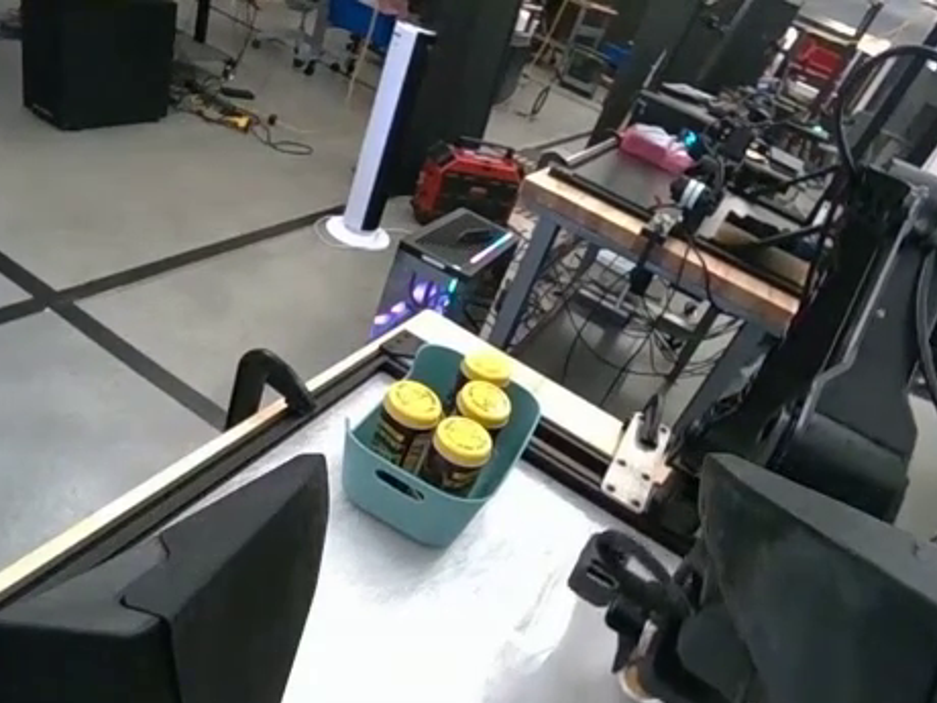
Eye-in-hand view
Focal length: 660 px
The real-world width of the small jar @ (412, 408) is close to 4.7 centimetres.
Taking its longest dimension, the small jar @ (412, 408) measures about 7.2 centimetres.
